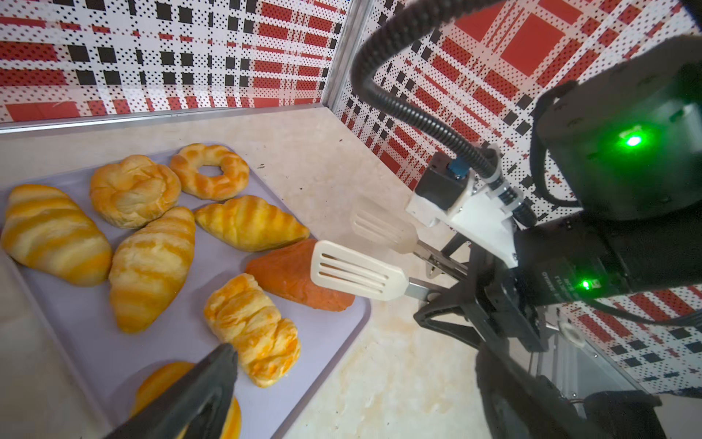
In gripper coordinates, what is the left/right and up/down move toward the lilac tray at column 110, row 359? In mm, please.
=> left: 224 mm, then down: 123 mm
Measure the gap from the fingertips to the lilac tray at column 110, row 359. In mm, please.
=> 270 mm
